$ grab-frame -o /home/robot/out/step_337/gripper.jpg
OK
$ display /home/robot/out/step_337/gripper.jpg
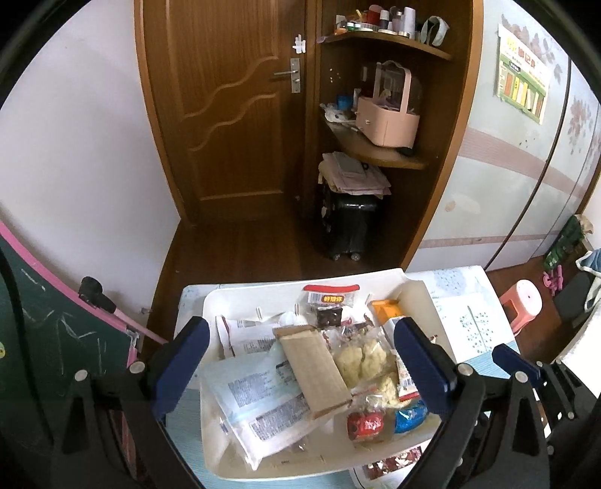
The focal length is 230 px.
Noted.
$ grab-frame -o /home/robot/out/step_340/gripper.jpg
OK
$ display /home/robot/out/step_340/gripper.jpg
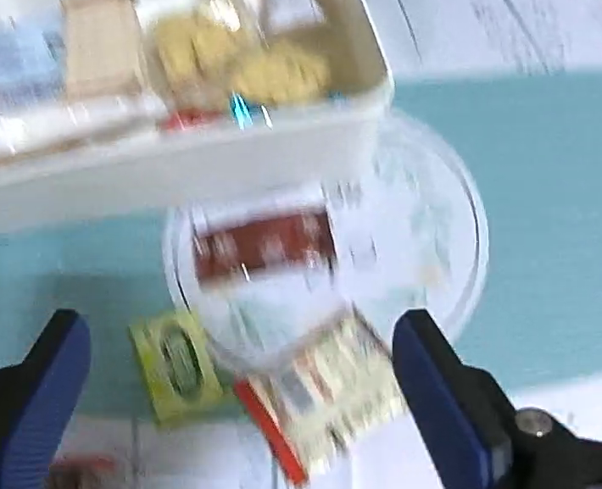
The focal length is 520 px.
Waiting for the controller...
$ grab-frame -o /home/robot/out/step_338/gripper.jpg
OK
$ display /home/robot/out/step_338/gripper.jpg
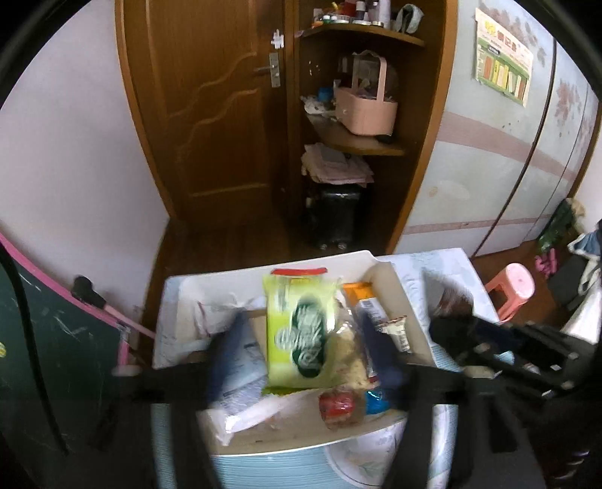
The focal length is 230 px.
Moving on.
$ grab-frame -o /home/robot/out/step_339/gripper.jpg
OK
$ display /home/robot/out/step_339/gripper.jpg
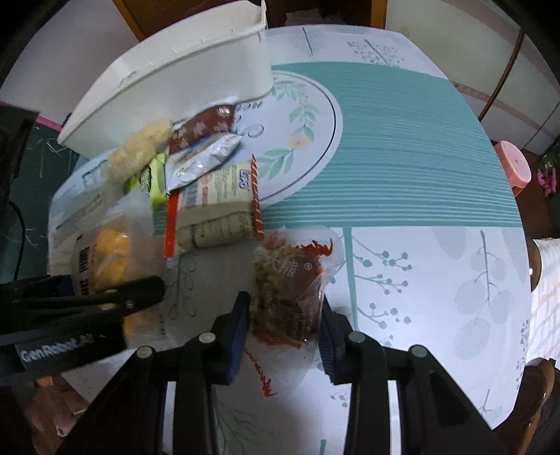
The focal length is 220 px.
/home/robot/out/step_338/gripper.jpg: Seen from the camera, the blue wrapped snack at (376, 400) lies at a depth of 9.3 inches.
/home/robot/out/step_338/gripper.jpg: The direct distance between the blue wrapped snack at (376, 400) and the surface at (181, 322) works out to 10.8 inches.
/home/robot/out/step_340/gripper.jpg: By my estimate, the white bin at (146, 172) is 11.1 inches from the camera.
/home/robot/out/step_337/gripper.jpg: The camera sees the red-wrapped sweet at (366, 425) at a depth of 8.7 inches.
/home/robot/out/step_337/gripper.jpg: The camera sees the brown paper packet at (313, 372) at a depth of 9.9 inches.
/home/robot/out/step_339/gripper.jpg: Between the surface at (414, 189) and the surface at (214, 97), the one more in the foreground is the surface at (414, 189).
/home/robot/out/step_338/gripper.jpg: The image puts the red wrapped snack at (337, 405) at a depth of 9.7 inches.
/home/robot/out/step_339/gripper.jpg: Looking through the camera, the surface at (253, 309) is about 4.3 inches away.
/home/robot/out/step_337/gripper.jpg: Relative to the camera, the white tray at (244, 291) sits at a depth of 12.0 inches.
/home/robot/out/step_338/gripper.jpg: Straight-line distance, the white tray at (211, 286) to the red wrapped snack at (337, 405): 9.7 inches.
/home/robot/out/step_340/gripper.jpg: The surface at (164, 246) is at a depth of 13.0 inches.
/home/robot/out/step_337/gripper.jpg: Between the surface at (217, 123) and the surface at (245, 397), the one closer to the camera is the surface at (245, 397).
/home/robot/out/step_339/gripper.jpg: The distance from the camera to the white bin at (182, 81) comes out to 5.7 inches.
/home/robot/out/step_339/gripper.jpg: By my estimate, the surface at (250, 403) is 4.8 inches from the camera.
